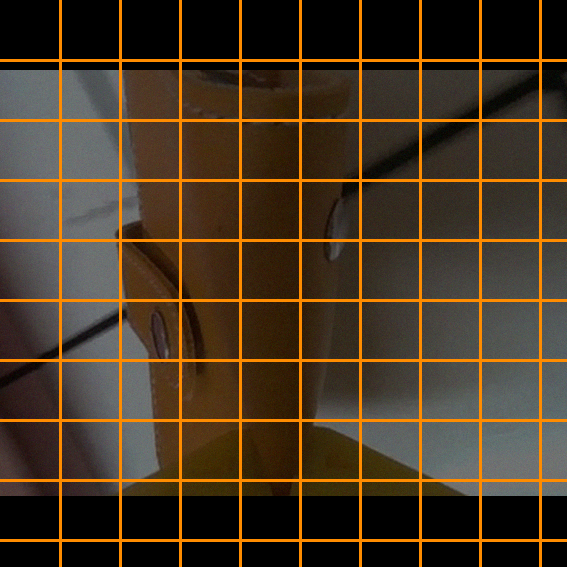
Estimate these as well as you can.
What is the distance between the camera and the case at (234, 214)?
6.5 centimeters
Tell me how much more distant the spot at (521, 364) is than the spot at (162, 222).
2.2 centimeters
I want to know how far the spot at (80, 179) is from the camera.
18.3 centimeters
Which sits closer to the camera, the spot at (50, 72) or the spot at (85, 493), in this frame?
the spot at (50, 72)
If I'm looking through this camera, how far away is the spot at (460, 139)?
11.3 centimeters
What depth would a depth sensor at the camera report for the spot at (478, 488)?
13.8 centimeters
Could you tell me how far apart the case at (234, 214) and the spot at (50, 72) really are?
13.6 centimeters
